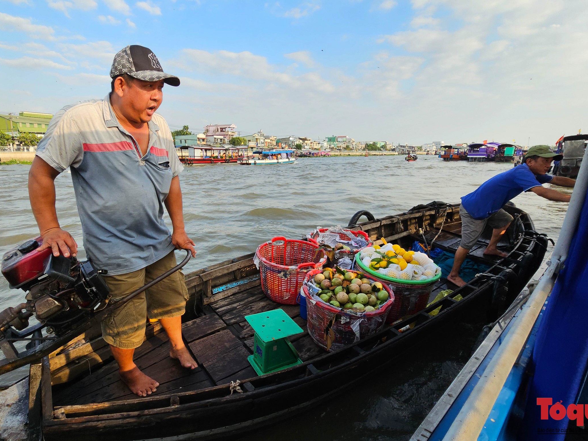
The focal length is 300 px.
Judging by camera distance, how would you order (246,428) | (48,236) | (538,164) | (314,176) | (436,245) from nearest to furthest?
(48,236) → (246,428) → (538,164) → (436,245) → (314,176)

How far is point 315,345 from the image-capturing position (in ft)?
9.80

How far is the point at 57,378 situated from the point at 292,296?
2.29 m

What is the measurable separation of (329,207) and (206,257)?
735 centimetres

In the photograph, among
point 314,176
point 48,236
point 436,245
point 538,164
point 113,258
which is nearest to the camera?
point 48,236

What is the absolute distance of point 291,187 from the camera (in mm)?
20447

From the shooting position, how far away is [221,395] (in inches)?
82.8

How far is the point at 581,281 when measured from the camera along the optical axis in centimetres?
152

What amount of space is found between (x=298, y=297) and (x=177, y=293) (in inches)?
61.5

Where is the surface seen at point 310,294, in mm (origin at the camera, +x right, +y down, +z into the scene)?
(152, 715, 2881)

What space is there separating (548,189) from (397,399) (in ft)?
10.9

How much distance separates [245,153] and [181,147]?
11389 mm

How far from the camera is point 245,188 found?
1985cm

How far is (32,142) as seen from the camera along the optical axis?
4983 cm

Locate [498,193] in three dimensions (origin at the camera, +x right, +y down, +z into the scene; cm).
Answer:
(287, -38, 431)

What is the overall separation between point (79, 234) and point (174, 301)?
8.38 meters

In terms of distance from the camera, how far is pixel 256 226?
10651mm

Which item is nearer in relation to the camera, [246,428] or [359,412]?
[246,428]

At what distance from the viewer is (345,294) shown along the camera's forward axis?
281 centimetres

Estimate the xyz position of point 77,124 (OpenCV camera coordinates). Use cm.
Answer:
(-127, -56, 167)

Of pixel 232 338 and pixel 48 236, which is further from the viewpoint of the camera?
pixel 232 338

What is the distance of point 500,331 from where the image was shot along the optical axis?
2134 millimetres

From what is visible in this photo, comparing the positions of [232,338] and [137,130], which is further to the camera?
[232,338]
